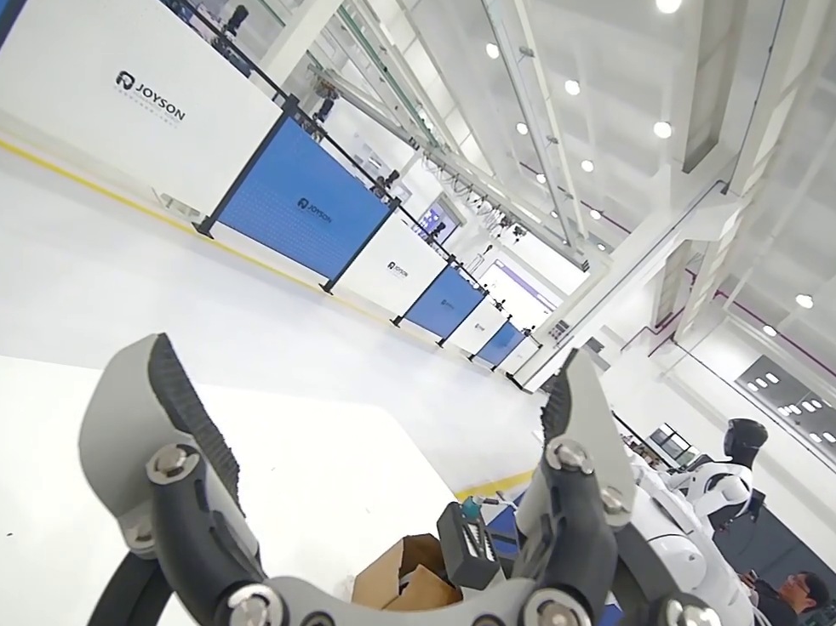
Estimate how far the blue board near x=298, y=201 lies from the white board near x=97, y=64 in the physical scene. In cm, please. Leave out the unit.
153
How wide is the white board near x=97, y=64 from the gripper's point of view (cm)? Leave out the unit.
92
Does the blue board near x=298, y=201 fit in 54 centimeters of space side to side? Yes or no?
no
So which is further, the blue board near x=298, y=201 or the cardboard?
blue board
